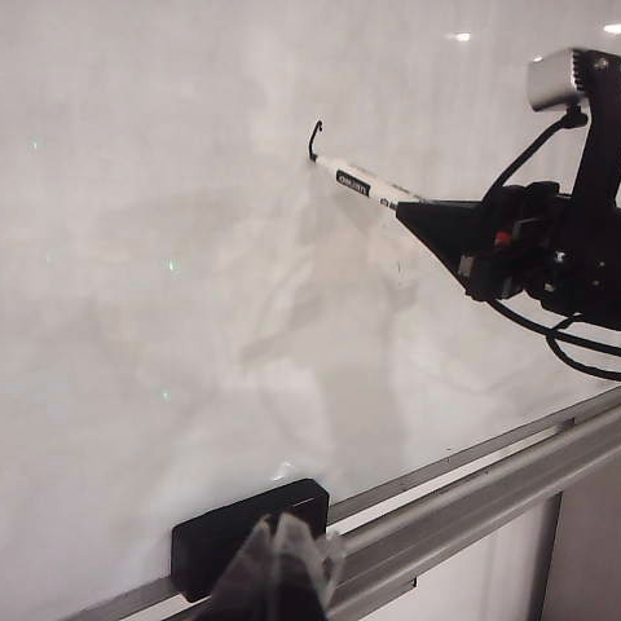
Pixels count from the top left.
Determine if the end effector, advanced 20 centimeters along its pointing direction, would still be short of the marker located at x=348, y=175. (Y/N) Y
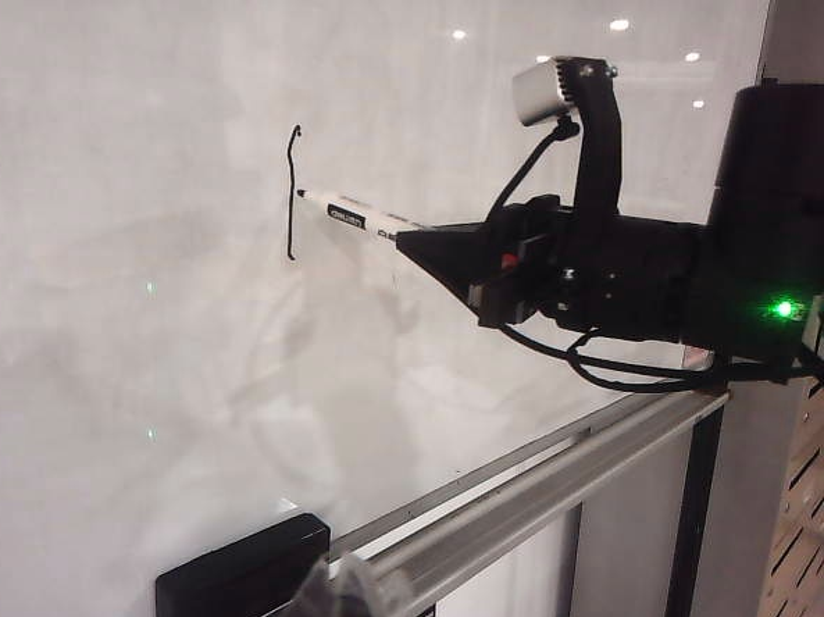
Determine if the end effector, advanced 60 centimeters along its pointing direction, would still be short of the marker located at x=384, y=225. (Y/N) N
